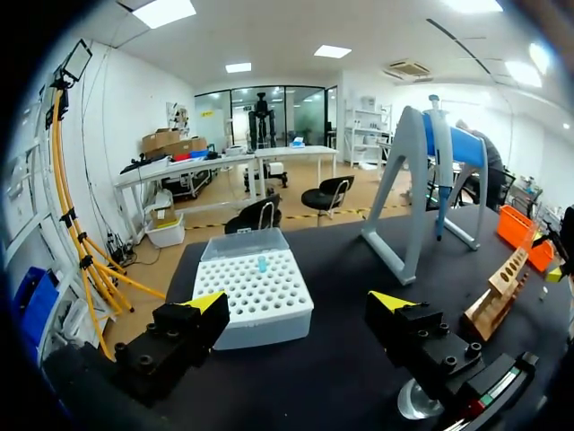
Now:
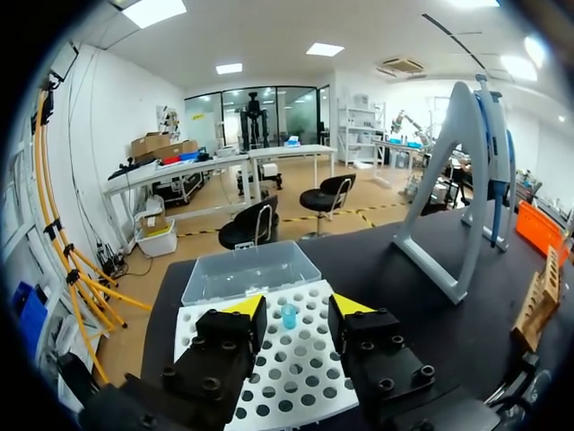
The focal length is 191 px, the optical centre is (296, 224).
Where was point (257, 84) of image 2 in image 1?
[266, 83]
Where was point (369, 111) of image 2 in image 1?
[376, 113]
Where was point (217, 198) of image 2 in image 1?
[224, 194]
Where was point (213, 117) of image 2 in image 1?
[222, 114]
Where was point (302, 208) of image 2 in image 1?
[304, 206]
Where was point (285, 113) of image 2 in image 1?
[293, 112]
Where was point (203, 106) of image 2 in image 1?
[212, 103]
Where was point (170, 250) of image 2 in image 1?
[178, 242]
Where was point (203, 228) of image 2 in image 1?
[210, 222]
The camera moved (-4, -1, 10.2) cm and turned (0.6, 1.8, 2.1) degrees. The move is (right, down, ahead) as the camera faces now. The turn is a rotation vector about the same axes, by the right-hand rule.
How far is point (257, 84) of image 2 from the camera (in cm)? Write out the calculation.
In image 1: (266, 83)
Lens distortion: too large to triangulate
Estimated depth ≈ 425.8 cm
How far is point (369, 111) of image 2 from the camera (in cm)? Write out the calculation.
In image 1: (376, 113)
Lens distortion: too large to triangulate
Estimated depth ≈ 385.6 cm
